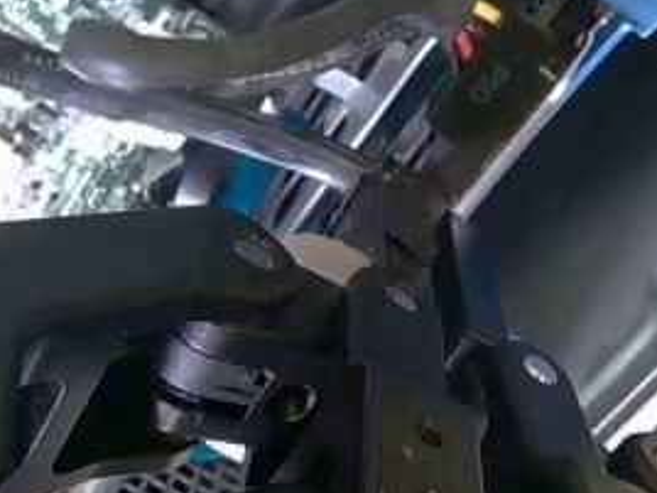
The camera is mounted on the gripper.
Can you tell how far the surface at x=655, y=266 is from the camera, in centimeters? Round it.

The surface at x=655, y=266 lies at roughly 20 cm from the camera.

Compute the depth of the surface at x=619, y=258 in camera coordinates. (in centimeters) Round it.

In camera coordinates, the surface at x=619, y=258 has a depth of 22 cm.

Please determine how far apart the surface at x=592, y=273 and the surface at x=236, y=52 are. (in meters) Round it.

As the crow flies, the surface at x=592, y=273 to the surface at x=236, y=52 is 0.12 m.

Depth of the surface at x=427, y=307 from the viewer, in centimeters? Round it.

The z-distance from the camera to the surface at x=427, y=307 is 12 cm.

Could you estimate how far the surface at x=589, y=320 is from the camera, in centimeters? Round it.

In camera coordinates, the surface at x=589, y=320 has a depth of 21 cm.

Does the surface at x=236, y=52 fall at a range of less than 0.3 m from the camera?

Yes

